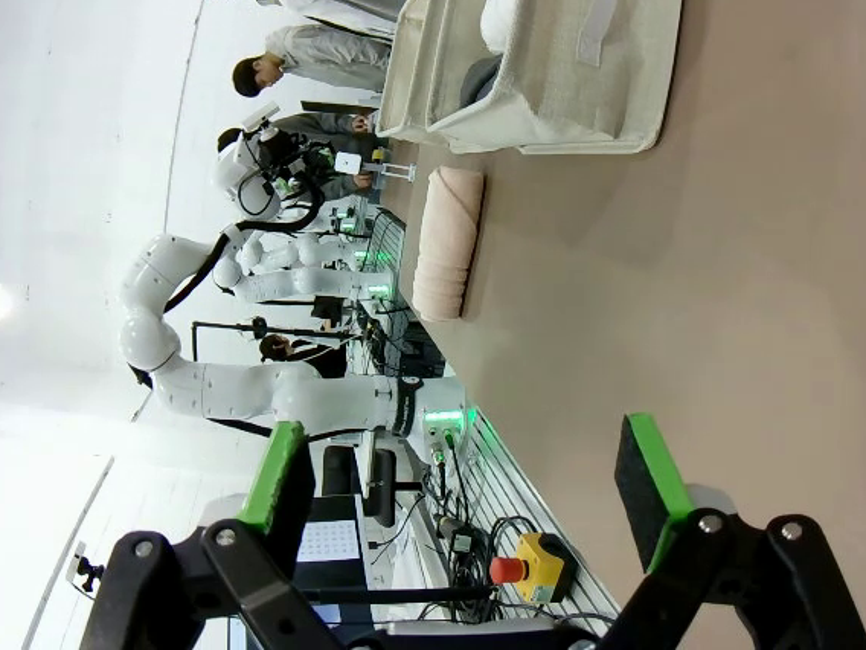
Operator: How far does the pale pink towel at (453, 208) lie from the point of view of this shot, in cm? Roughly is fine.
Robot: I'd say 72 cm.
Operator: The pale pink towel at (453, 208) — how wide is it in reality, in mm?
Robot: 73 mm
